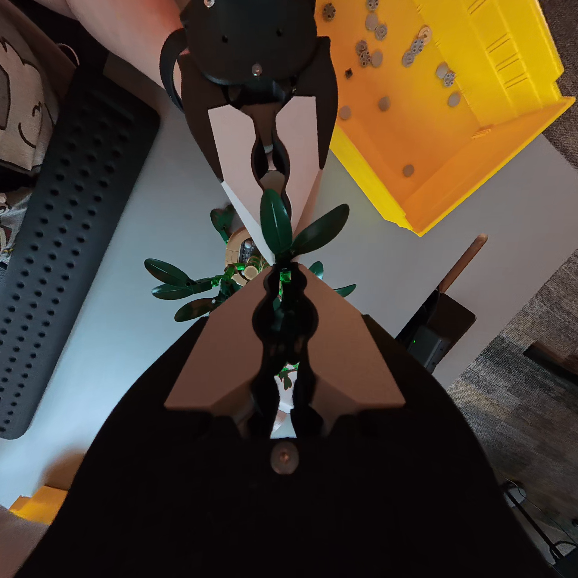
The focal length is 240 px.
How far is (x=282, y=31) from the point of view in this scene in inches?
5.32

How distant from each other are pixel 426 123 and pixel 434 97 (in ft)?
0.10

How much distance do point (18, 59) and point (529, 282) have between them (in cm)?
76.8

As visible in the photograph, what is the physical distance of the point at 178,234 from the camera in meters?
0.37

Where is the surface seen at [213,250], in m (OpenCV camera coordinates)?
(-0.118, -0.060, 0.381)

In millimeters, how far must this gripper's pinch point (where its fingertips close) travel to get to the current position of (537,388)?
2140

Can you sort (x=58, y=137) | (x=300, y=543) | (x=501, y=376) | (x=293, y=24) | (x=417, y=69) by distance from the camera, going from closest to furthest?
(x=300, y=543), (x=293, y=24), (x=58, y=137), (x=417, y=69), (x=501, y=376)

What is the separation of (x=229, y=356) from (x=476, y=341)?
566mm

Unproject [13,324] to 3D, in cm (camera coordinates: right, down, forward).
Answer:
(-41.5, 5.3, 36.6)

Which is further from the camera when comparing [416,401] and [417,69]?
[417,69]

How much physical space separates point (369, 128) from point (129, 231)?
0.38 meters

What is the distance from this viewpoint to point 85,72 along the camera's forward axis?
28.5cm

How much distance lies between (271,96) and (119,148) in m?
0.27

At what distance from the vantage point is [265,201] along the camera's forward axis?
0.392ft

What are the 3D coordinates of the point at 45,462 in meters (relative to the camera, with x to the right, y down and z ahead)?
(-0.476, 0.339, 0.474)

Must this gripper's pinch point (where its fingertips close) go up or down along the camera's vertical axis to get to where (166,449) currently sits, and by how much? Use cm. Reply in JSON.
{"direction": "down", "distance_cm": 4.9}

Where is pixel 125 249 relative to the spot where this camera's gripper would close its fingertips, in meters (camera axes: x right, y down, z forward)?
(-0.246, -0.046, 0.215)

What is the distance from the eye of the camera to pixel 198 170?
34.5cm

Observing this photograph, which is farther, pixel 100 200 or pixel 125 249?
pixel 125 249

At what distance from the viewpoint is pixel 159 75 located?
0.747 ft

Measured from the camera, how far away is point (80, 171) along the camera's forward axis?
315mm

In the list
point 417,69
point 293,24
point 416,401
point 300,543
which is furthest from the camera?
point 417,69

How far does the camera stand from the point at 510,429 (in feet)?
5.22

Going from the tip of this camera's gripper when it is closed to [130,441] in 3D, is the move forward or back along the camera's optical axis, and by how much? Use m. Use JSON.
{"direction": "back", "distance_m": 0.097}

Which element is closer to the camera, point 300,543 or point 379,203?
point 300,543

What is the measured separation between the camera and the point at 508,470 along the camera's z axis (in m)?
1.72

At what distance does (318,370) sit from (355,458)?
26 mm
